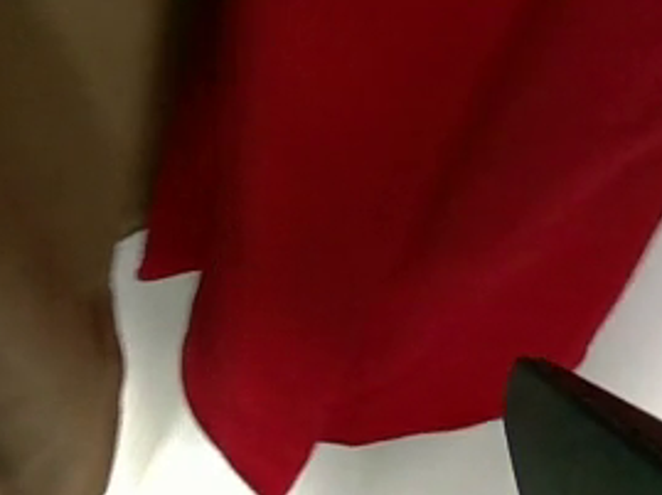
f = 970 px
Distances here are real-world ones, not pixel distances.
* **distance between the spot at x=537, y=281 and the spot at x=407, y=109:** 0.123 m
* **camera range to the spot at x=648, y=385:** 0.350 m
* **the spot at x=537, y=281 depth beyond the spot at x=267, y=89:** 0.107 m
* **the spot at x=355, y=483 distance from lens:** 0.345 m
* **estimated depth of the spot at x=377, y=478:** 0.345 m
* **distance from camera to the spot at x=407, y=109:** 0.113 m
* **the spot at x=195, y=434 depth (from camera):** 0.346 m
